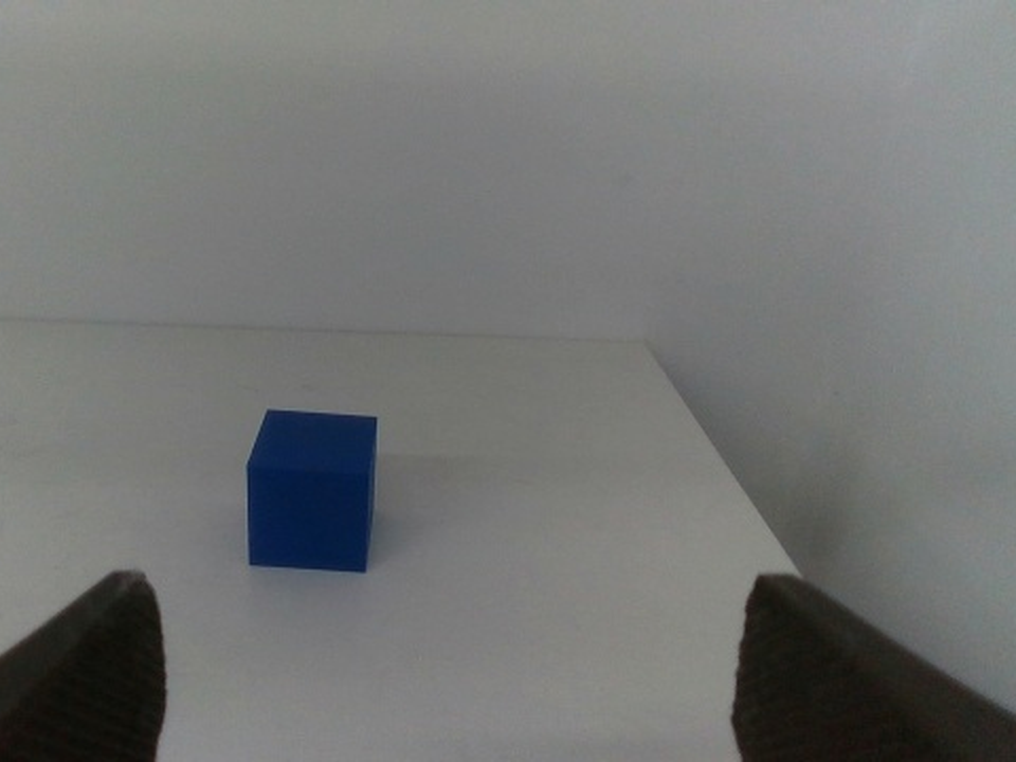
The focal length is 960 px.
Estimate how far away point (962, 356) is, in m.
0.55
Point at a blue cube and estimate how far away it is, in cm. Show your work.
Location: (312, 492)
Edge pixels: (304, 567), (314, 413)
Size in pixels = √((314 - 304)² + (567 - 413)²) = 154 px
True size ≈ 6.9 cm
Depth = focal length · true size / size in pixels = 960 · 6.9 / 154 = 43.0 cm
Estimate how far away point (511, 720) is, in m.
0.35
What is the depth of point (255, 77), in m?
0.59
